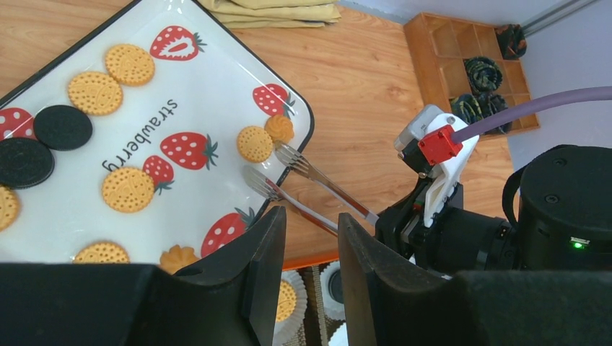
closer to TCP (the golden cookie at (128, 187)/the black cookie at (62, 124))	The golden cookie.
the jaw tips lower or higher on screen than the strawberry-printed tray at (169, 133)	Lower.
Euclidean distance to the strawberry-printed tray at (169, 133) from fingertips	28 cm.
